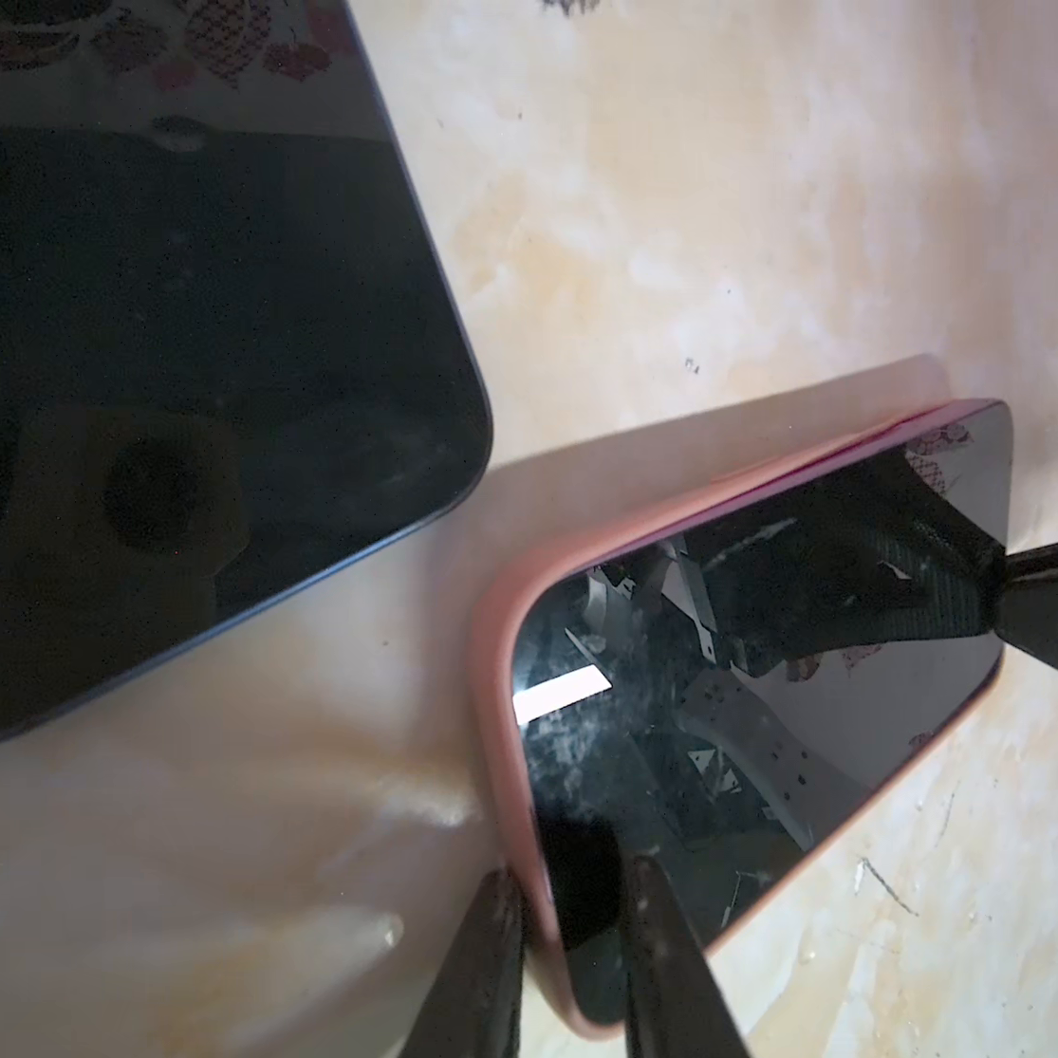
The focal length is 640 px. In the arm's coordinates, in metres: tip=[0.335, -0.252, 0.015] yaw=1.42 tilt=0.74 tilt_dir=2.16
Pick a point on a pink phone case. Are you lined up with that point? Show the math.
Pink phone case: pixel (642, 531)
Where the gripper would land if it went straight down: (562, 910)
Offset right in the image ≈ 0.013 m
Offset up in the image ≈ 0.053 m
Image right, in the arm's axes = (cos(yaw), sin(yaw)) = (cos(1.42), sin(1.42)) = (0.150, 0.989)
Image up, in the arm's axes = (-sin(yaw), cos(yaw)) = (-0.989, 0.150)
Move = offset right · image right + offset up · image up = 0.013 · (0.150, 0.989) + 0.053 · (-0.989, 0.150) = (-0.050, 0.021) m
Target = tip + move = (0.335, -0.252) + (-0.050, 0.021) = (0.285, -0.231) m
Distance to move = √((-0.050)² + 0.021²) = 0.054 m
Lined up (within 0.02 m)? 0.054 ≥ 0.02, so no
